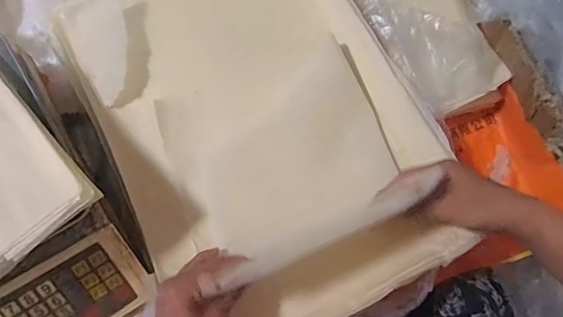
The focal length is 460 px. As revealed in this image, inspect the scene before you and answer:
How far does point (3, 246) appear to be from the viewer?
0.384 meters

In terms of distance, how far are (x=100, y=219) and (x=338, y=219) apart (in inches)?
9.92

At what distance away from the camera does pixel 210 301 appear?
0.404 metres

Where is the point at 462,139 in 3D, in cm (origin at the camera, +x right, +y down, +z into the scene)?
(23.3, -2.4, 60.0)

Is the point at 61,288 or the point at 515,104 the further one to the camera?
the point at 515,104

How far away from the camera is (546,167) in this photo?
0.552 m

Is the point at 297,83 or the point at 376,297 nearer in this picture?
the point at 376,297

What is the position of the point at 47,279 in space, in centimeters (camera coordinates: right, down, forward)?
(-22.4, 11.6, 44.6)

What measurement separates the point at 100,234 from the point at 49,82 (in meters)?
0.232

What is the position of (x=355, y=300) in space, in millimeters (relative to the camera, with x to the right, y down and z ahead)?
(74, 143, 467)

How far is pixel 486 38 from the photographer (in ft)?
1.905

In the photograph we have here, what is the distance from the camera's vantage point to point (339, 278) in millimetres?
486

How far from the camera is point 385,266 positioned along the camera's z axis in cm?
48.7

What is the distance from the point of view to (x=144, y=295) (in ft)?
1.581

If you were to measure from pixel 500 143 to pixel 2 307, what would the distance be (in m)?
0.592

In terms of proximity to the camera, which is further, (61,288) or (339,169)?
(339,169)

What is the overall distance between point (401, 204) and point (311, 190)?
13.2 cm

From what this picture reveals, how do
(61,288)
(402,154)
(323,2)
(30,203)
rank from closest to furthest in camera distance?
(30,203) → (61,288) → (402,154) → (323,2)

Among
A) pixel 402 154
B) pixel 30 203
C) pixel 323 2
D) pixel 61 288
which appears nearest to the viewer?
pixel 30 203

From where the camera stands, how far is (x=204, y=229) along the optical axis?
0.503 metres

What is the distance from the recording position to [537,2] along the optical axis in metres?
0.504

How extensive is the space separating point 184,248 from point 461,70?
38.3 centimetres

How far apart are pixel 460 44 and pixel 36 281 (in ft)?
1.712
